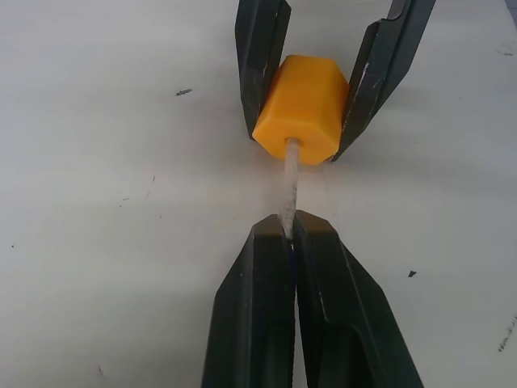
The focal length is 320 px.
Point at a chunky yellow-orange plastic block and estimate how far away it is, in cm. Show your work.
Pixel: (305, 100)
Edge pixels: (265, 100), (340, 116)
Size in the image = sqrt((340 - 265)**2 + (116 - 100)**2) = 77 px
Real size ~ 2.7 cm
Distance = focal length * real size / size in the image = 320 * 2.7 / 77 = 11.2 cm
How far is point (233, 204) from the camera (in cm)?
12.2
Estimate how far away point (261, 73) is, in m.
0.108
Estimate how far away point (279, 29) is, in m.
0.106
